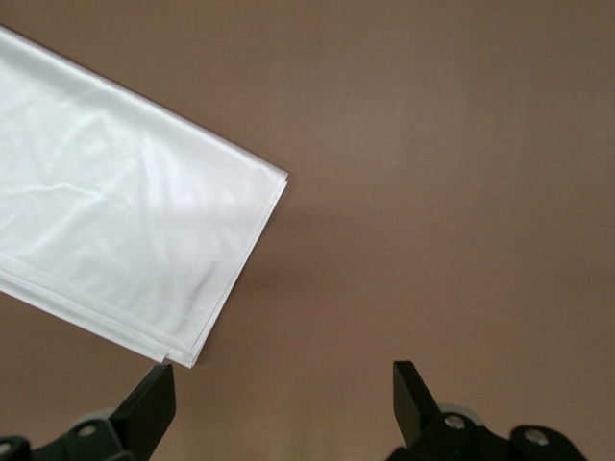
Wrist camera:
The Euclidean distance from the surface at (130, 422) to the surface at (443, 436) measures 92 mm.
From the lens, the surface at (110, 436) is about 100 mm away.
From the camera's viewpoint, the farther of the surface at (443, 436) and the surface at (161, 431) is the surface at (161, 431).
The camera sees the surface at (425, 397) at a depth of 119 mm.
